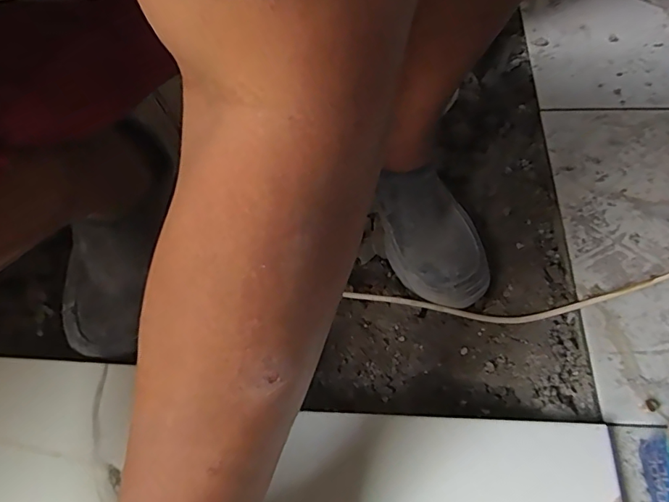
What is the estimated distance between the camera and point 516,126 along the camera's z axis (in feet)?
2.18

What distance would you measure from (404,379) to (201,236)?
35.6 centimetres

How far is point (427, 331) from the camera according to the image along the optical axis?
1.650 ft

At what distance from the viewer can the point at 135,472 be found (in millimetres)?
233

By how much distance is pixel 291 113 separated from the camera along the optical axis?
142mm

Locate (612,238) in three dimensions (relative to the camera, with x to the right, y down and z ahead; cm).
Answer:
(29.4, -1.3, 50.0)

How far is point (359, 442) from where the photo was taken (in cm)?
40.0

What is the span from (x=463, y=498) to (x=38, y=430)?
0.36 metres

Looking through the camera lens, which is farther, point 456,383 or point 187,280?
point 456,383

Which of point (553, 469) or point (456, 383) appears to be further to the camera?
point (456, 383)

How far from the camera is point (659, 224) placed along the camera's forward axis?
0.50 m

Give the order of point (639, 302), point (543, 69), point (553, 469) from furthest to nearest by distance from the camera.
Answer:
1. point (543, 69)
2. point (639, 302)
3. point (553, 469)

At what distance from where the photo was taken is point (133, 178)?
20.12 inches

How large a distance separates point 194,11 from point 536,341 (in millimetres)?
430

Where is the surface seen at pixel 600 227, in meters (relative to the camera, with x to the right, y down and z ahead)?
(0.286, -0.025, 0.509)

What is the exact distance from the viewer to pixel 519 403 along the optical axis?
0.43m

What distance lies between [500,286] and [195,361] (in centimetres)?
40.1

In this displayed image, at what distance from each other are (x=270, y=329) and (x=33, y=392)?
0.39m

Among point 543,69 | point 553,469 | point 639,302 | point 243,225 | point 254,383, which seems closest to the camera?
point 243,225

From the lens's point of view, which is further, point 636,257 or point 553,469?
point 636,257

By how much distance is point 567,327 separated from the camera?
1.512 ft

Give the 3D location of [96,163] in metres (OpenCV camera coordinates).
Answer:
(-0.221, -0.081, 0.482)

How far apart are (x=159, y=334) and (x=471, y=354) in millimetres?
353
